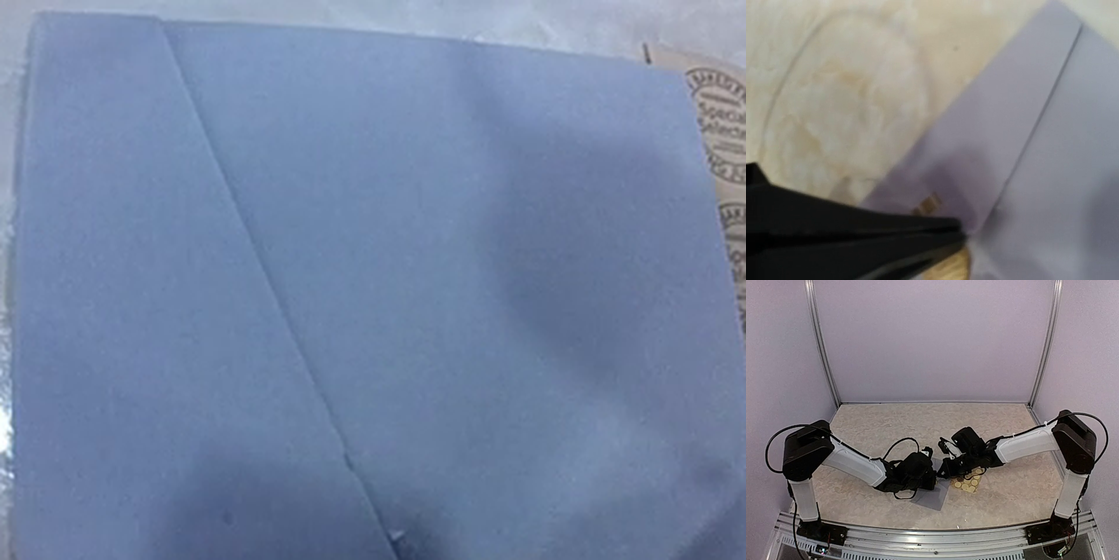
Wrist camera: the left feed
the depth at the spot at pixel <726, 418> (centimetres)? Around 12.4cm
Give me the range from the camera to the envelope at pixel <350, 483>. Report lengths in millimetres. Around 104mm
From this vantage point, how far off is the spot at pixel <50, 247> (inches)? Around 4.1in
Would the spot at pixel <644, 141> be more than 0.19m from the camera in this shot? No
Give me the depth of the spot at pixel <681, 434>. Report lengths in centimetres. Around 12.1cm
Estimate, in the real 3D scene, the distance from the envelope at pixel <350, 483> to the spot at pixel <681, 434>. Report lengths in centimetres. Around 5.3cm
